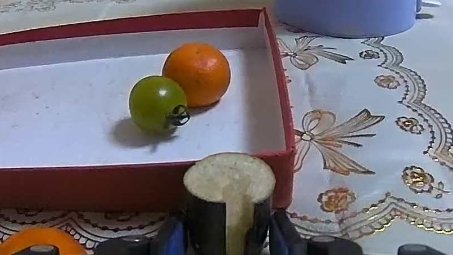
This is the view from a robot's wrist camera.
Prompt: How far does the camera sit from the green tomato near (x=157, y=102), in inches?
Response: approx. 9.4in

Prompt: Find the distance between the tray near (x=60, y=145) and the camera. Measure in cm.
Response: approx. 25.4cm

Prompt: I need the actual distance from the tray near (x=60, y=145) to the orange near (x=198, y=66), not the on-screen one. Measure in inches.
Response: approx. 4.0in

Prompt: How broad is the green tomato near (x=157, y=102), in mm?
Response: approx. 35mm

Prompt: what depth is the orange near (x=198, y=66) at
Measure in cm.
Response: approx. 25.9cm

